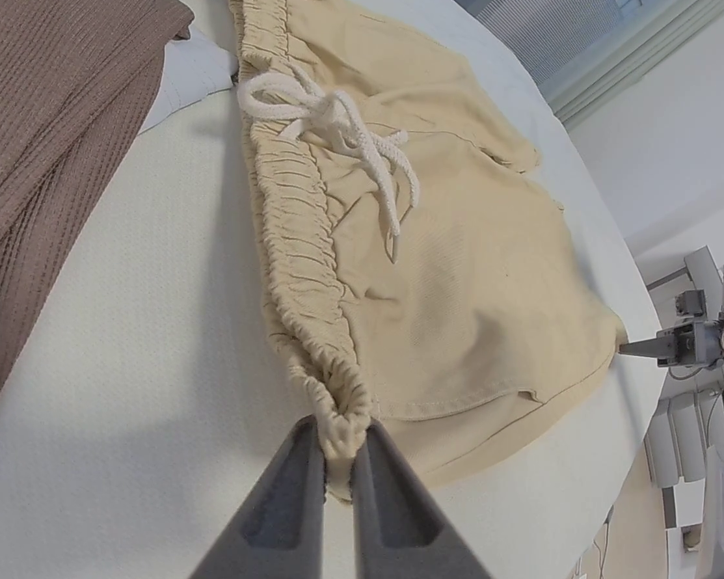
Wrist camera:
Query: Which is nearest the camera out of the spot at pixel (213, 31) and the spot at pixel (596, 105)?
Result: The spot at pixel (213, 31)
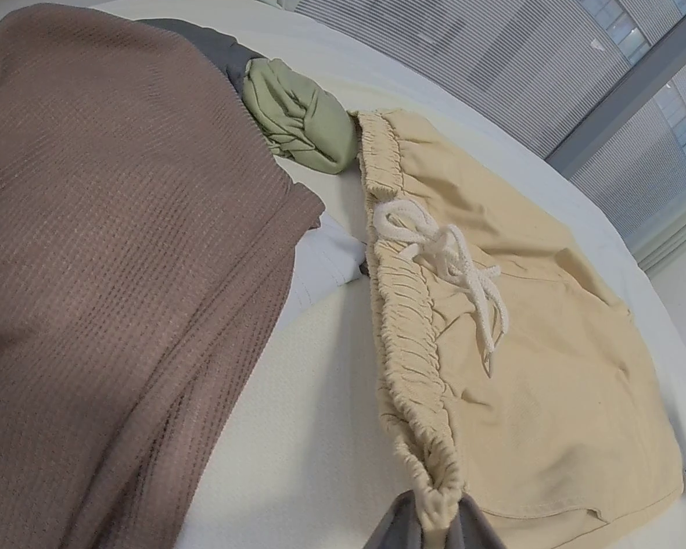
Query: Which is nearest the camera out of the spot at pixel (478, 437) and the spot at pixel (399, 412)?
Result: The spot at pixel (399, 412)
